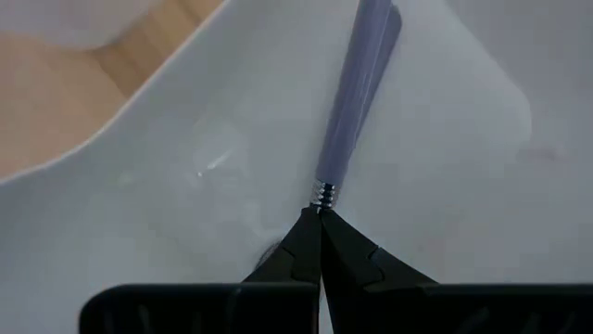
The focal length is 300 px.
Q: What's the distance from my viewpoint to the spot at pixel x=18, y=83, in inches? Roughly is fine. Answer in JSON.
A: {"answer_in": 6}
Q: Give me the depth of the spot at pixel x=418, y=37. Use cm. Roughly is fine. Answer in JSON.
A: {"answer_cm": 14}
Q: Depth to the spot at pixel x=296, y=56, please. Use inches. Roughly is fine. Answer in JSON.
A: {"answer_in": 6}
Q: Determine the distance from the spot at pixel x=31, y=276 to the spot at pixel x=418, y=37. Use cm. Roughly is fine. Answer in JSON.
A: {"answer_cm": 22}
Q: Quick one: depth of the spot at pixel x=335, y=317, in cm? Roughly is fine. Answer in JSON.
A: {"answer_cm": 8}
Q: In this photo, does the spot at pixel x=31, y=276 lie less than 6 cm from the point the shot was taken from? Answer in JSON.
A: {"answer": false}
